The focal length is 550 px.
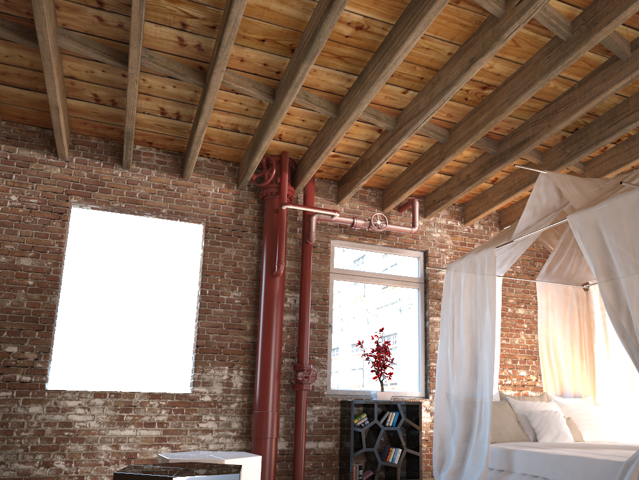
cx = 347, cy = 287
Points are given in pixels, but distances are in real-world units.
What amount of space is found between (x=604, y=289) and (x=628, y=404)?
7.62 ft

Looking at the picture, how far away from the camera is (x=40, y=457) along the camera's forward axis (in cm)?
484

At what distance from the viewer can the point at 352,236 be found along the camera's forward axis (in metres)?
6.46

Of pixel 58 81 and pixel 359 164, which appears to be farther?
pixel 359 164

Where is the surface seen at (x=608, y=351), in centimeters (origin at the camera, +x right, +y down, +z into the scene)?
(272, 66, 571)

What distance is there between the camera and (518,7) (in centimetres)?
362

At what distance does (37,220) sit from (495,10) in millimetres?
4359

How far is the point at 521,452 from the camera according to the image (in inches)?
163

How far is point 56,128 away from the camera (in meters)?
4.84

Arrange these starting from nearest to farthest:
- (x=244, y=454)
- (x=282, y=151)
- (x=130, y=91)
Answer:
(x=244, y=454), (x=130, y=91), (x=282, y=151)

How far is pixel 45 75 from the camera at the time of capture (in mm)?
4132

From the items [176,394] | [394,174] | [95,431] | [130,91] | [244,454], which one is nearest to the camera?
[244,454]

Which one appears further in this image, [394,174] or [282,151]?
[394,174]

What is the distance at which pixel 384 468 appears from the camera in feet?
19.9

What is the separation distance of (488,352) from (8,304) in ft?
14.0

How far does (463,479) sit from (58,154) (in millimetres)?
4741

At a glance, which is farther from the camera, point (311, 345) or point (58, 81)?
point (311, 345)

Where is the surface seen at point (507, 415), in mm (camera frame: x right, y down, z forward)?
(1437, 1145, 4922)

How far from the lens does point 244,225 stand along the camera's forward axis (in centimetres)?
597

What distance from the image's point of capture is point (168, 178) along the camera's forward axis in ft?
18.8

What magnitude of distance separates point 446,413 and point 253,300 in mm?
2318

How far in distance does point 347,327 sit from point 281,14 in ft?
11.2

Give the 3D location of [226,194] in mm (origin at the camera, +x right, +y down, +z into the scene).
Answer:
(-1311, -1012, 5958)
